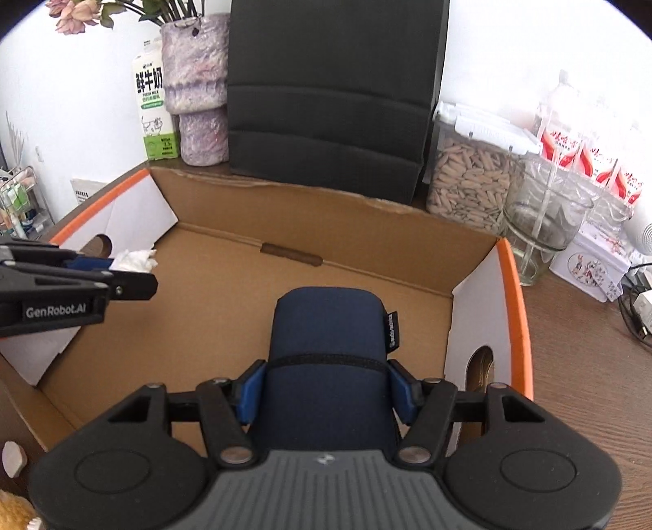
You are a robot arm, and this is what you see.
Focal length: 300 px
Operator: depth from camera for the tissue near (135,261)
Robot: Roughly 0.178 metres from the viewpoint.
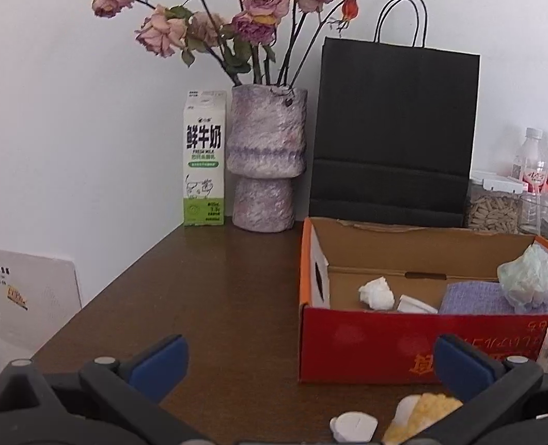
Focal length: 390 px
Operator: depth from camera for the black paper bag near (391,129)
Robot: Roughly 0.573 metres from the viewpoint.
